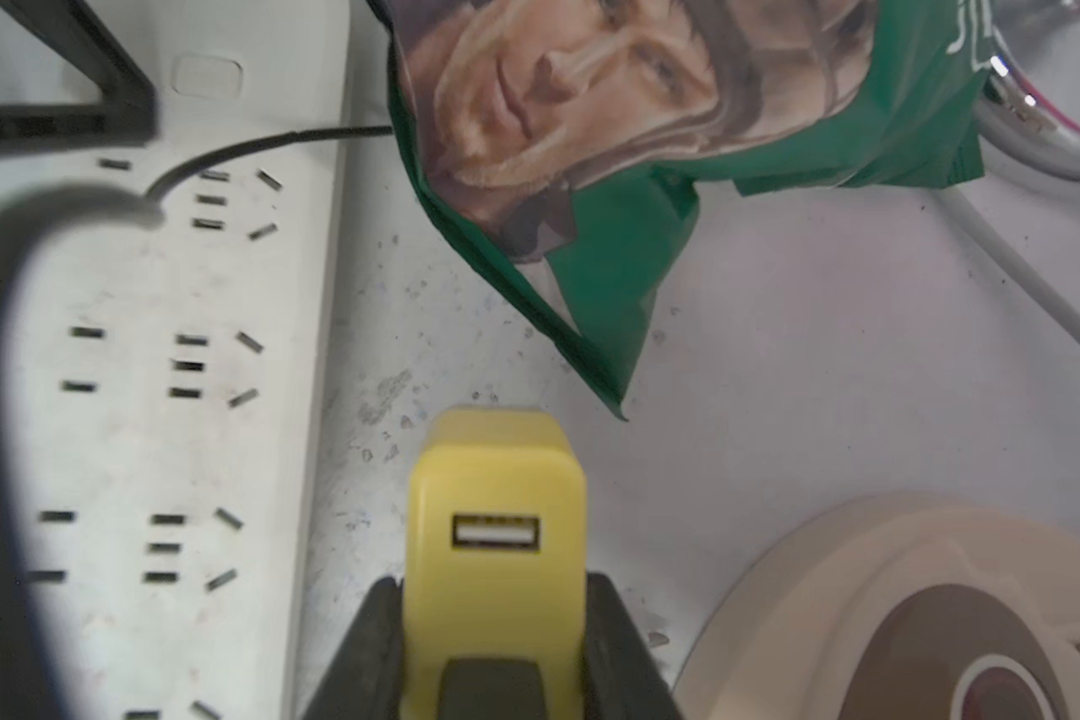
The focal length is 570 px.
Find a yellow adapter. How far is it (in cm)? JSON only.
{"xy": [492, 600], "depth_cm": 7.7}
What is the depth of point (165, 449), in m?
0.15
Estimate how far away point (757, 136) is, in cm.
12.5
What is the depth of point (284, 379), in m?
0.16
